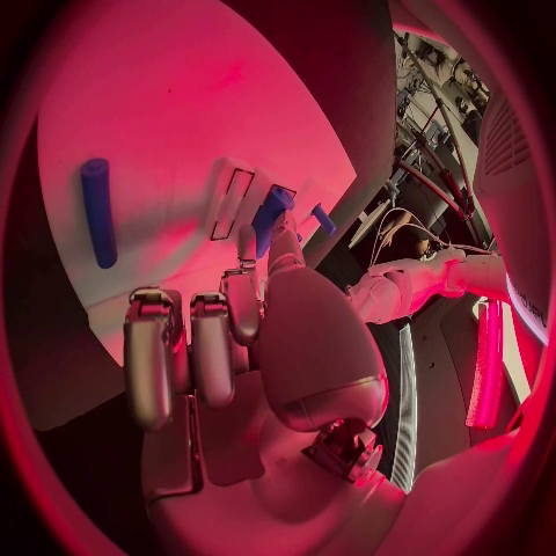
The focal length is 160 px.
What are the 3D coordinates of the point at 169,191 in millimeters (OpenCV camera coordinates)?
(-65, -43, 78)

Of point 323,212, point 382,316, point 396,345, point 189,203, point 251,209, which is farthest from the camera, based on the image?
point 396,345

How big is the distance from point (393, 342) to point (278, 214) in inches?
122.78

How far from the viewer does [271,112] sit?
0.08 m

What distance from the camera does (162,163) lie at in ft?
0.21

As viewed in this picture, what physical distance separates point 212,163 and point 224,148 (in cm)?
1.1

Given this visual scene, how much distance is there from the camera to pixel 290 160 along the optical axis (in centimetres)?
12.9

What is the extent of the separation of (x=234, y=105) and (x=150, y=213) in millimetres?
74

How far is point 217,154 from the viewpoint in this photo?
8.4cm

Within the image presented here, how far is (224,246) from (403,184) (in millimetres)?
1769

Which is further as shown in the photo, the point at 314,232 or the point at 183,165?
the point at 314,232

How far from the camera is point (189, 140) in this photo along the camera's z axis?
6.6 centimetres

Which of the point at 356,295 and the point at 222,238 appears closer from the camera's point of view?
the point at 222,238

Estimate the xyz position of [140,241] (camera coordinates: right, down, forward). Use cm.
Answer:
(-9.3, -2.0, 8.4)

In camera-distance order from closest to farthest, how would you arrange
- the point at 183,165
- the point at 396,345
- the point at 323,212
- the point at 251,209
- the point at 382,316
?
1. the point at 183,165
2. the point at 251,209
3. the point at 323,212
4. the point at 382,316
5. the point at 396,345

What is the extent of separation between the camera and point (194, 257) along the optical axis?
13.8 cm

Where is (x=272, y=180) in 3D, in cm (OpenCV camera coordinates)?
(-0.1, -6.0, 11.1)

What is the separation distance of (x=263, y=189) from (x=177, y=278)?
110mm

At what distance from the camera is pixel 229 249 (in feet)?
0.56

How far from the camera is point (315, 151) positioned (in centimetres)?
14.0

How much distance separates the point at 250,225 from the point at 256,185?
0.098 feet

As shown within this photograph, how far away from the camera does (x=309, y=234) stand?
0.32 m
